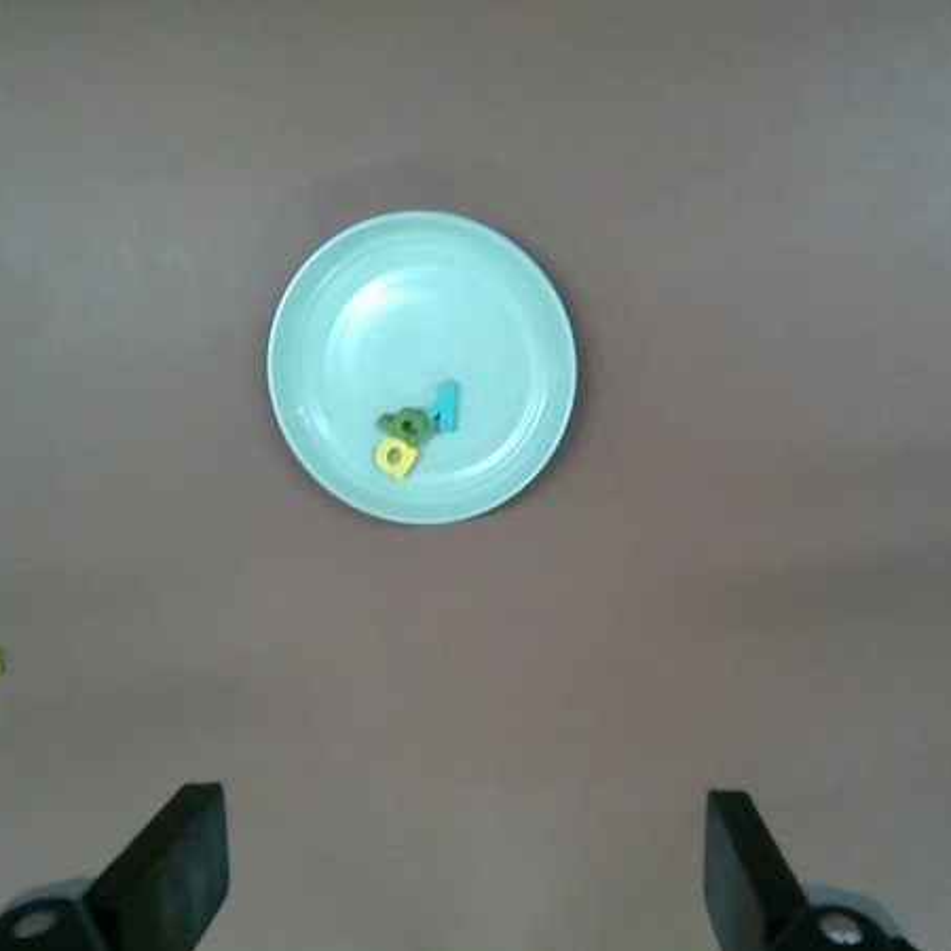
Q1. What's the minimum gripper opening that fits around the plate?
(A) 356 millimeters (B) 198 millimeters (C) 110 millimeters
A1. B

